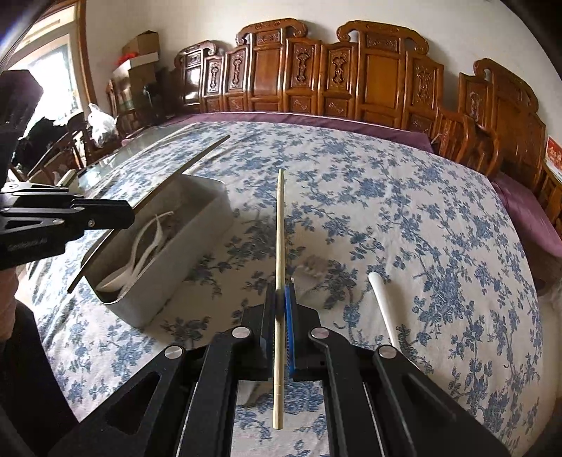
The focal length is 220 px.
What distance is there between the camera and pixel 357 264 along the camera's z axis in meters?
0.23

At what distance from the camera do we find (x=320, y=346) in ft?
0.23

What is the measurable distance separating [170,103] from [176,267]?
6.657 feet

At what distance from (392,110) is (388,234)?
1037mm

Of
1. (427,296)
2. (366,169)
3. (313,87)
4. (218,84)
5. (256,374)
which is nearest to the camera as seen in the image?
(256,374)

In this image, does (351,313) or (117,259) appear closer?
(351,313)

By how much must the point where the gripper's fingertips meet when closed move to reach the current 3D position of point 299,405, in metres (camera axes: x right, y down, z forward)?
(0.015, 0.100, 0.007)

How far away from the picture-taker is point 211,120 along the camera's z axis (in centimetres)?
119.0

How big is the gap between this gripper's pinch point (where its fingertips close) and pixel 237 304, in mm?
95

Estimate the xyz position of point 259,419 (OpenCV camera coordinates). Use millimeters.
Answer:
(-17, 147, 128)

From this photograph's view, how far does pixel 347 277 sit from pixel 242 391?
15.5 centimetres

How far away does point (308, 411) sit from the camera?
5.19 inches

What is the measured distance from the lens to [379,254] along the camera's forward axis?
0.791 ft

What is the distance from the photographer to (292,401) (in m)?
0.14

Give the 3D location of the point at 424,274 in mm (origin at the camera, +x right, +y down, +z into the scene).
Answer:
(171, 44, 213)

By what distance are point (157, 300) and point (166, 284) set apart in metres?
0.02

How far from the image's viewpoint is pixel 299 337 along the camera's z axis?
0.07 metres

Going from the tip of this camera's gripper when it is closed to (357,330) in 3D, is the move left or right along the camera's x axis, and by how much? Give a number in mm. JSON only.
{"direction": "right", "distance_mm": 71}

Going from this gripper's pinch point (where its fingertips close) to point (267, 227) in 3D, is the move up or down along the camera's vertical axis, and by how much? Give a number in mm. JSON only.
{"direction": "up", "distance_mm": 49}

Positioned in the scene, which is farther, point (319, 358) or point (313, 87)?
point (313, 87)

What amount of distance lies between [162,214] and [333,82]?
1.18 meters

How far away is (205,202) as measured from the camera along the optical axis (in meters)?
0.32

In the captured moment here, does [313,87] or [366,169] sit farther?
[313,87]

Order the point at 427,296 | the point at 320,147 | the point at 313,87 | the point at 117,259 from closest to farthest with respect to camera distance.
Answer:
the point at 427,296 → the point at 117,259 → the point at 320,147 → the point at 313,87

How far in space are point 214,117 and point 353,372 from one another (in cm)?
154.0

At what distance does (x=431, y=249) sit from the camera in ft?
0.78

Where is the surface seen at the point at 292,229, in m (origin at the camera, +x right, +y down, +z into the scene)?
(0.016, -0.011, 0.280)
